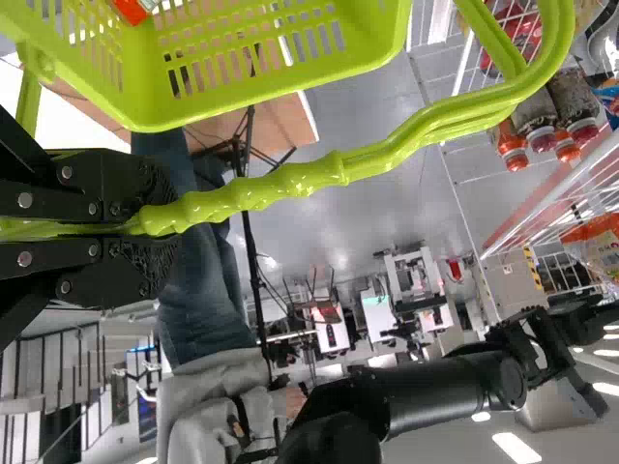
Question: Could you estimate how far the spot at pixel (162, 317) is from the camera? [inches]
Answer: approximately 47.0 in

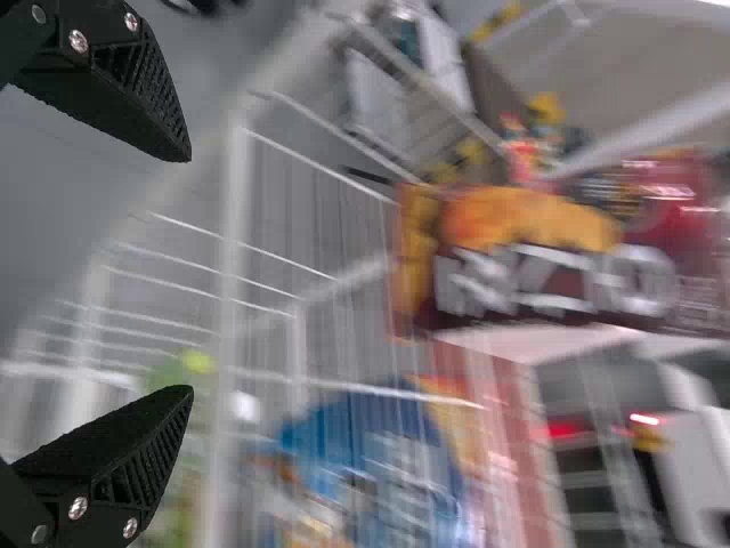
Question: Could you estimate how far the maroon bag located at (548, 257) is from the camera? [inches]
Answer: approximately 12.6 in

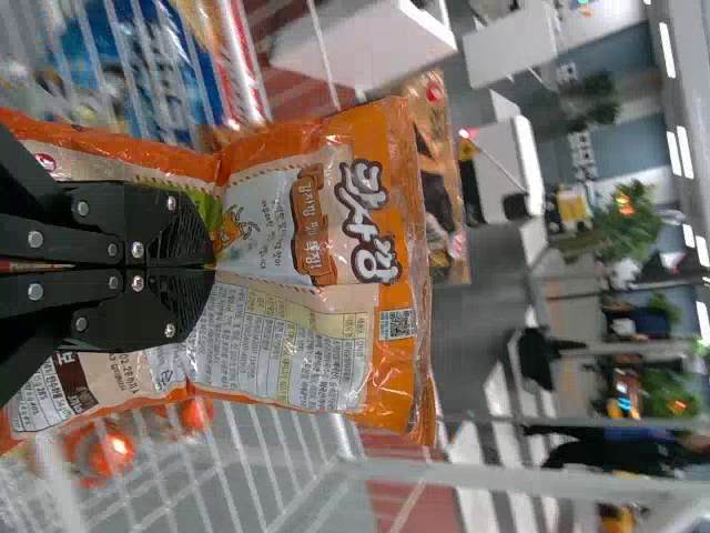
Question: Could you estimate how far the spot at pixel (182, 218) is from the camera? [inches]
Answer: approximately 6.0 in

